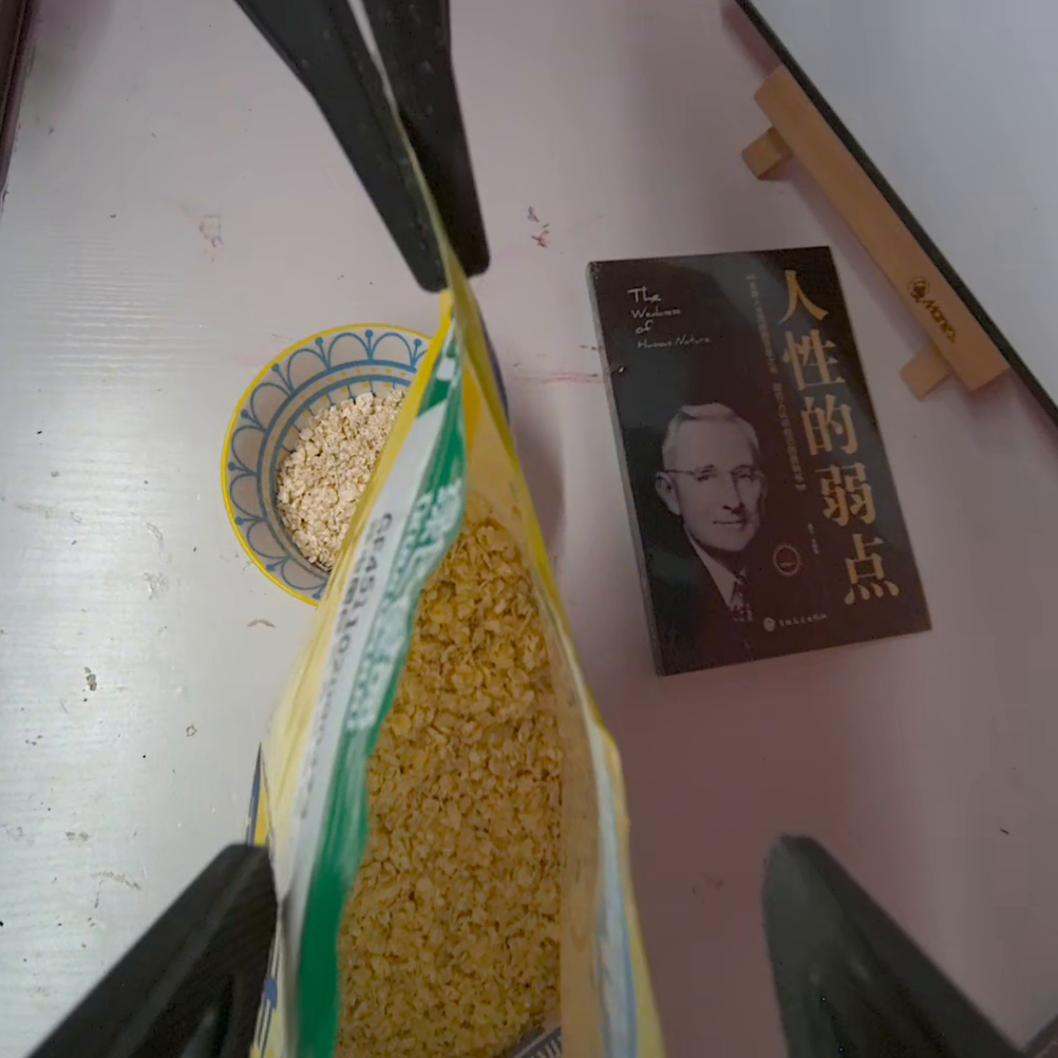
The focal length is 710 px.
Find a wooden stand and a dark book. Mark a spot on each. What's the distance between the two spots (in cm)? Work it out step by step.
Wooden stand: pixel (799, 137), depth ≈ 38.8 cm
Dark book: pixel (778, 564), depth ≈ 36.3 cm
Gap in the image plane ≈ 21.5 cm
Depth gap = 38.8 − 36.3 = 2.5 cm
Total distance = √(gap in the image plane² + depth gap²) = √(21.5² + 2.5²) = 21.6 cm
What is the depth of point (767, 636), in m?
0.353
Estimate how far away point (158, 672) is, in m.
0.324
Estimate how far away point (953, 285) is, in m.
0.375
